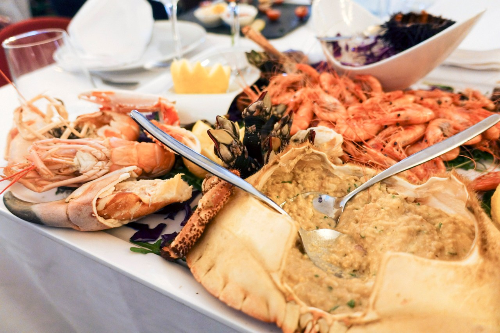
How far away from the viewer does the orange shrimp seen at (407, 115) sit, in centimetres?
39 cm
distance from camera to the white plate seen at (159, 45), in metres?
0.61 m
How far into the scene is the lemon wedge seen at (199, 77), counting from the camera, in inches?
17 in
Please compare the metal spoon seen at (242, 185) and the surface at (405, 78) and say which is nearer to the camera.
the metal spoon seen at (242, 185)
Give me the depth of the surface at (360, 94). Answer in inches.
17 in
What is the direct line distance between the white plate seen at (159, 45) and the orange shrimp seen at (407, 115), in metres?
0.40 m
